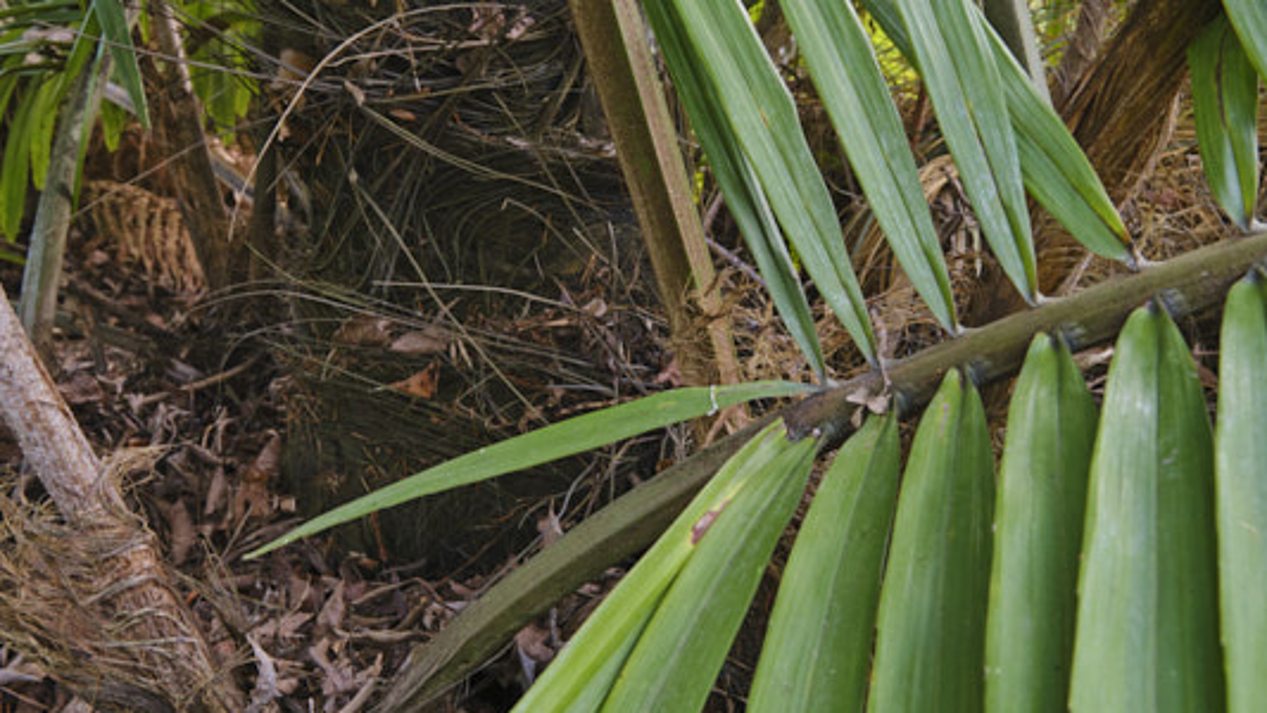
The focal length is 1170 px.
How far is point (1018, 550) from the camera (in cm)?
48.1
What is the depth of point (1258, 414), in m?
0.48
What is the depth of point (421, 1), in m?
0.90
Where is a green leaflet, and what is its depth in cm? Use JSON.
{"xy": [545, 450], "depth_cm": 60.0}
